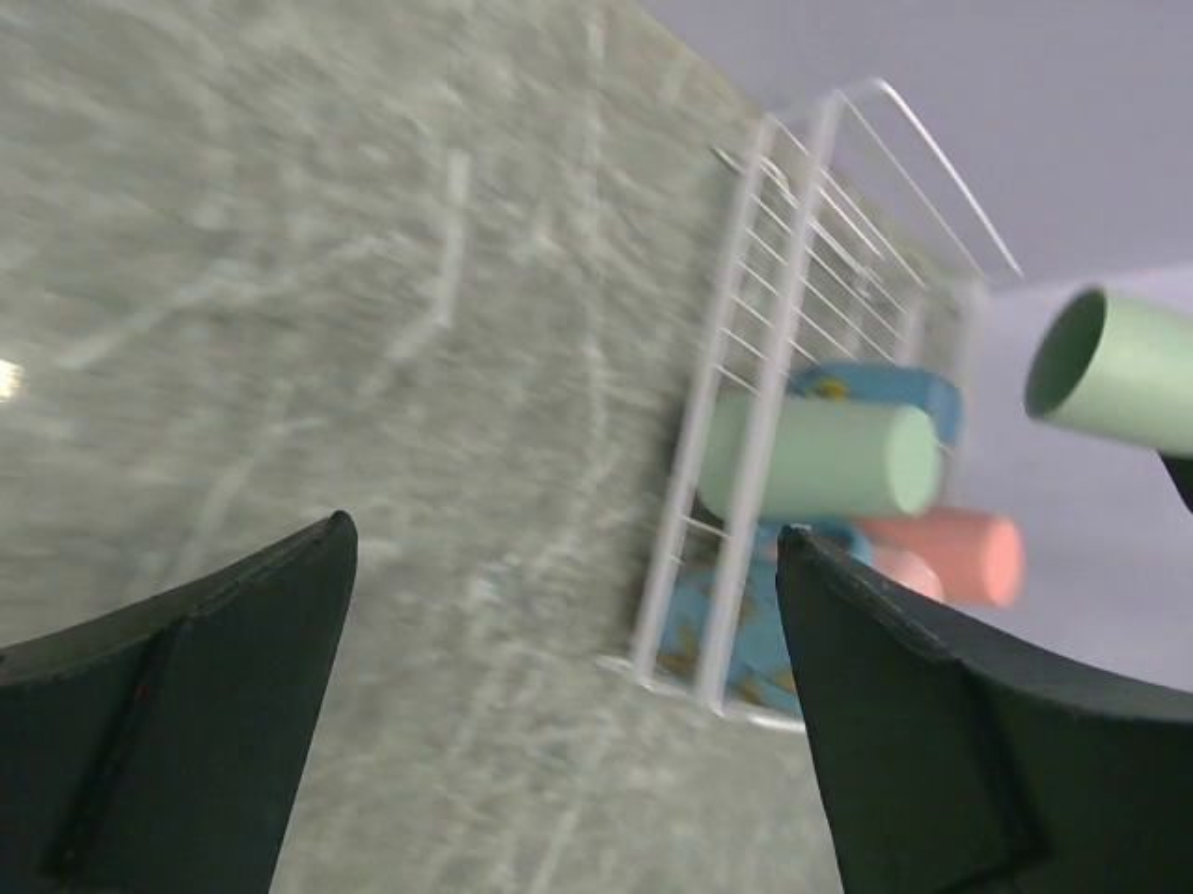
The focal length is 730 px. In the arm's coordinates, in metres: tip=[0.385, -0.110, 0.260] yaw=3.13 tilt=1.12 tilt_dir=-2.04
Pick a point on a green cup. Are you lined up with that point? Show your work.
Green cup: at (1111, 367)
Spot straight below the gripper: (219, 510)
Error right in the picture ≈ 0.331 m
Error up in the picture ≈ 0.075 m
Picture right, in the arm's axes = (cos(yaw), sin(yaw)) = (cos(3.13), sin(3.13)) = (-1.000, 0.012)
Picture up, in the arm's axes = (-sin(yaw), cos(yaw)) = (-0.012, -1.000)
Move = error right * picture right + error up * picture up = 0.331 * (-1.000, 0.012) + 0.075 * (-0.012, -1.000) = (-0.332, -0.071) m
Target = tip + move = (0.385, -0.110) + (-0.332, -0.071) = (0.053, -0.181) m
Length of the move = sqrt((-0.332)^2 + (-0.071)^2) = 0.340 m
Lined up (within 0.02 m)? 0.340 >= 0.02, so no
